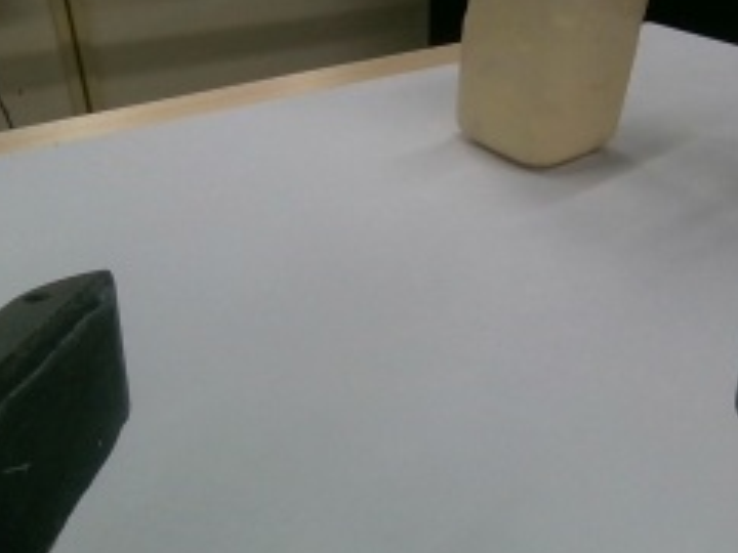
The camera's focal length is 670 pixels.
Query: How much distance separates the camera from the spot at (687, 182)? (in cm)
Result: Around 38.4 centimeters.
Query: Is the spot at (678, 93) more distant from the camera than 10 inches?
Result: Yes.
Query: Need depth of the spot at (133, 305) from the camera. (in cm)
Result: The depth is 27.8 centimeters.
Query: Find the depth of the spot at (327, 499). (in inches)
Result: The depth is 8.0 inches.
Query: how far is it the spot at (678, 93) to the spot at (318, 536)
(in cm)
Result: About 45.5 centimeters.
